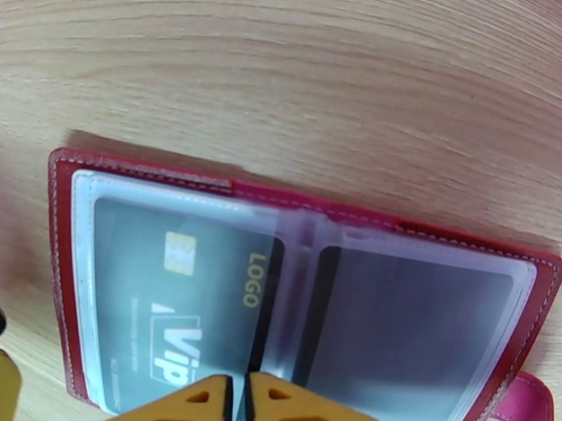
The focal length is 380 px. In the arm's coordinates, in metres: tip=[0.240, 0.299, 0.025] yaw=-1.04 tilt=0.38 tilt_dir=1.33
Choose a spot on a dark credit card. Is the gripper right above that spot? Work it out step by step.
Dark credit card: at (187, 283)
Where the gripper would land: (252, 366)
Gap right in the picture ≈ -0.018 m
Gap up in the picture ≈ 0.025 m
Picture right, in the arm's axes = (cos(yaw), sin(yaw)) = (cos(-1.04), sin(-1.04)) = (0.506, -0.862)
Picture up, in the arm's axes = (-sin(yaw), cos(yaw)) = (0.862, 0.506)
Move = gap right × picture right + gap up × picture up = -0.018 × (0.506, -0.862) + 0.025 × (0.862, 0.506) = (0.012, 0.028) m
Goal = tip + move = (0.240, 0.299) + (0.012, 0.028) = (0.252, 0.327) m
Distance to move = √(0.012² + 0.028²) = 0.030 m
Lined up (within 0.02 m)? 0.030 ≥ 0.02, so no
